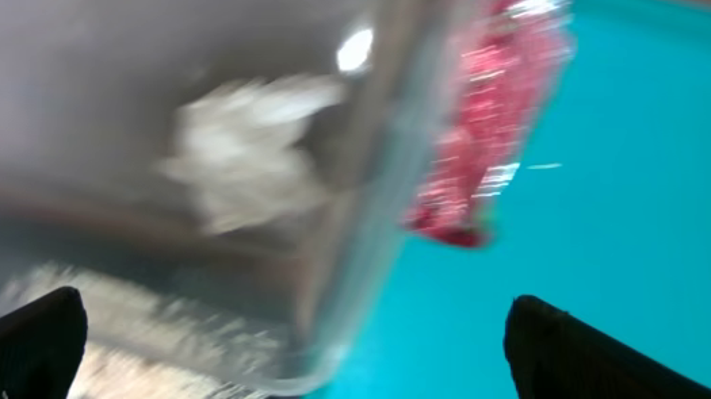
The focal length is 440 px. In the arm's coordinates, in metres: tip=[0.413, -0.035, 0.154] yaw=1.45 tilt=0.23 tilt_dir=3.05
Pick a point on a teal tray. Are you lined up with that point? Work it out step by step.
Teal tray: pixel (635, 195)
Spot straight below the gripper: (298, 154)
Gap right in the picture ≈ 0.188 m
Gap up in the picture ≈ -0.020 m
Picture right, in the arm's axes = (cos(yaw), sin(yaw)) = (cos(1.45), sin(1.45)) = (0.121, 0.993)
Picture up, in the arm's axes = (-sin(yaw), cos(yaw)) = (-0.993, 0.121)
Move = gap right · picture right + gap up · picture up = 0.188 · (0.121, 0.993) + (-0.020) · (-0.993, 0.121) = (0.043, 0.184) m
Goal = tip + move = (0.413, -0.035) + (0.043, 0.184) = (0.456, 0.149) m
Length of the move = √(0.043² + 0.184²) = 0.189 m
Lined up (within 0.02 m)? 0.189 ≥ 0.02, so no
